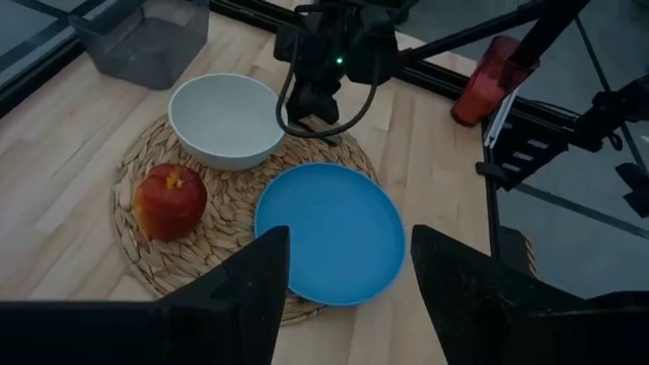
(1) Which side should I shove the apple from, left or right, so it slides out of the frame across the more distant side edge?
Solution: left
(2) Would shoving the apple leftward bring it closer to the middle of the picture?
Solution: no
